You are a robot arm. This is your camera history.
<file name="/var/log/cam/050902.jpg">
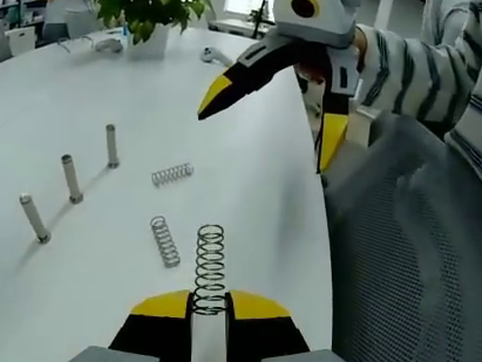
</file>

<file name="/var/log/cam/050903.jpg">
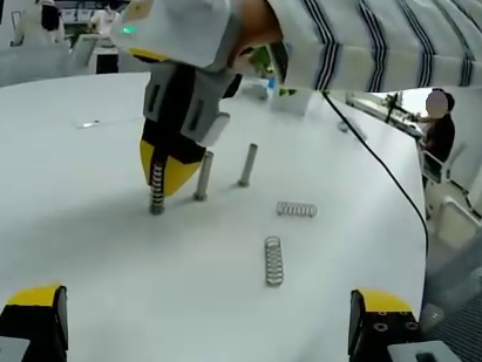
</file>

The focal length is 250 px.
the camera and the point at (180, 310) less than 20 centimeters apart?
yes
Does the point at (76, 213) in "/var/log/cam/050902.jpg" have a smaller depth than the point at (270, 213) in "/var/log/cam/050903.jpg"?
yes
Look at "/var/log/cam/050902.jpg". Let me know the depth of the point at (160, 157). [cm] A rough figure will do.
33
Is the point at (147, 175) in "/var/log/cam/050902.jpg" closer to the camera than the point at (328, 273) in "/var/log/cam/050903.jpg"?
no
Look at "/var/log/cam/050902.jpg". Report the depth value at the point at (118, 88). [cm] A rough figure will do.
49
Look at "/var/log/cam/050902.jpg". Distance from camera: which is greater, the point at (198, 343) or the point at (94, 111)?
point at (94, 111)
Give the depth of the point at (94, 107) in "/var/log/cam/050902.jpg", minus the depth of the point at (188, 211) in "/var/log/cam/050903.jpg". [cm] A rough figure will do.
14
